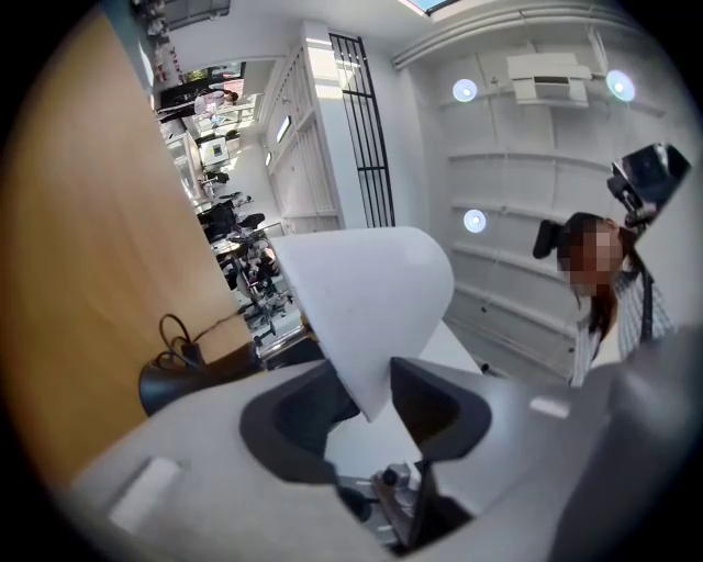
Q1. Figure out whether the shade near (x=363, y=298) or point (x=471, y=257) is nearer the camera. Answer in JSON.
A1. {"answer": "shade near (x=363, y=298)"}

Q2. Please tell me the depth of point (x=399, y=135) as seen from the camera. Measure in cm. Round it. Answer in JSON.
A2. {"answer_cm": 278}

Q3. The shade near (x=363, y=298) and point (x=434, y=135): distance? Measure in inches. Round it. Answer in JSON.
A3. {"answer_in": 207}

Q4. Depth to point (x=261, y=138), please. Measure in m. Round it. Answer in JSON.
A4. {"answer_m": 4.15}

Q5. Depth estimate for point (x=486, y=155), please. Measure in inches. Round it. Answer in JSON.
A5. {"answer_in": 111}

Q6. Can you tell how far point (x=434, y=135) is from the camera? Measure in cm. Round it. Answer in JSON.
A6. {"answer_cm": 322}

